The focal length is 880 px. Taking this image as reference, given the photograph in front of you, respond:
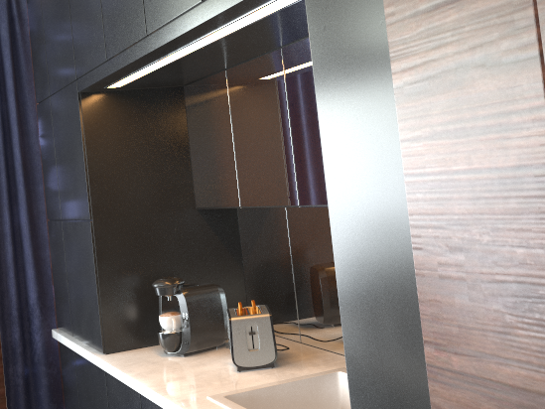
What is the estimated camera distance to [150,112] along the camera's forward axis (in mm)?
3796

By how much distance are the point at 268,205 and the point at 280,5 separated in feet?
3.72

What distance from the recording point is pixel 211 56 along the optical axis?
2996 millimetres

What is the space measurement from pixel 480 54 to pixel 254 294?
285cm

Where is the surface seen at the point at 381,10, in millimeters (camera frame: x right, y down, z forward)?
(196, -348, 1560)

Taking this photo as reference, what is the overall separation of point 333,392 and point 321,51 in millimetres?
1525

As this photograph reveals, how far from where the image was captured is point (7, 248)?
4.48m

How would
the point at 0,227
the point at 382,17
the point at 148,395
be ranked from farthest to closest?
the point at 0,227
the point at 148,395
the point at 382,17

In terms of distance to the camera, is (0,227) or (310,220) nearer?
(310,220)

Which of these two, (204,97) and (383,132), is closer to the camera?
(383,132)

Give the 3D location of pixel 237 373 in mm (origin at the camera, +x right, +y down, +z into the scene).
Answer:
(-124, 587, 3125)

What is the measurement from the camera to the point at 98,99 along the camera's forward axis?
145 inches

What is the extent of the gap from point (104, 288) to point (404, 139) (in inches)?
102

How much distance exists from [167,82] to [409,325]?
7.52ft

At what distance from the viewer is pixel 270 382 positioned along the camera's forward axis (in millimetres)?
2951

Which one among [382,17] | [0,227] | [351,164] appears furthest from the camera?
[0,227]

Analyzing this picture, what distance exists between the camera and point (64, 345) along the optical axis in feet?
14.5

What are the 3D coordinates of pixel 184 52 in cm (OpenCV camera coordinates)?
(-29, -50, 281)

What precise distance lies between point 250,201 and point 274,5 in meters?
1.26

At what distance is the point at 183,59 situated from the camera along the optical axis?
2.99m

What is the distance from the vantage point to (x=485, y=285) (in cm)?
118

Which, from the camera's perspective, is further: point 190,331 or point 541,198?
point 190,331

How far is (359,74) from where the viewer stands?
5.42 ft
